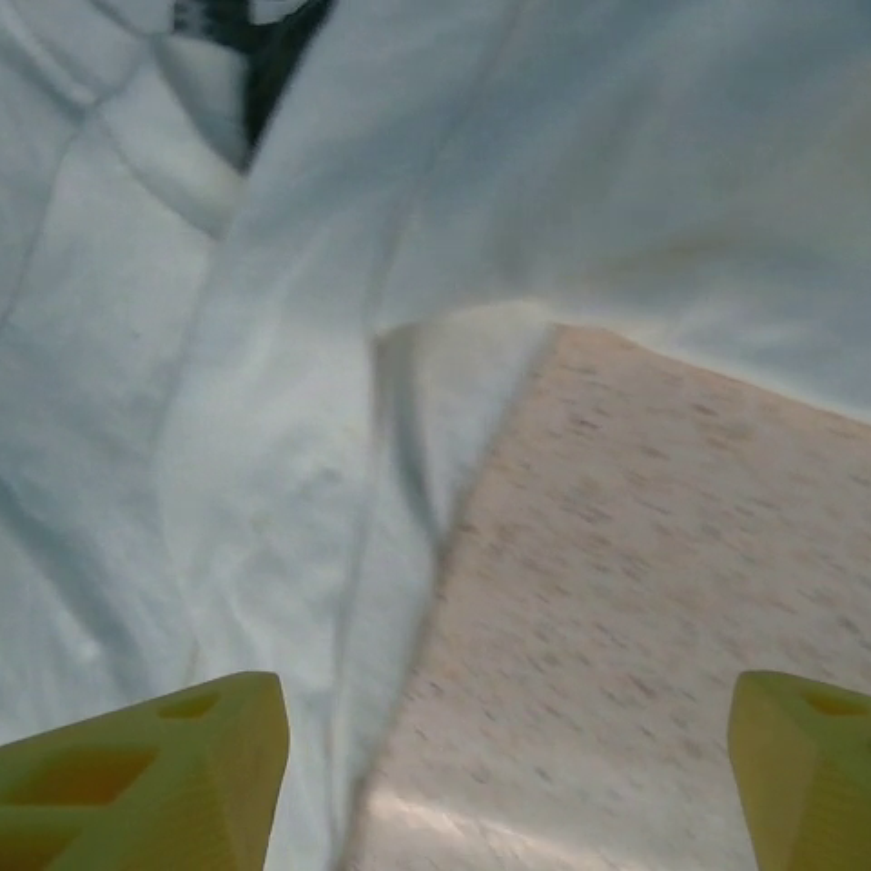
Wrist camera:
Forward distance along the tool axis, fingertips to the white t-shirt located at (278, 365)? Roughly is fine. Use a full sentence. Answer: Ignoring sideways offset, the white t-shirt located at (278, 365) is ahead of the fingertips along the tool axis by 12 cm.
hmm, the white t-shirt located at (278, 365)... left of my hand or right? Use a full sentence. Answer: The side of the gripper that the white t-shirt located at (278, 365) is on is the left.
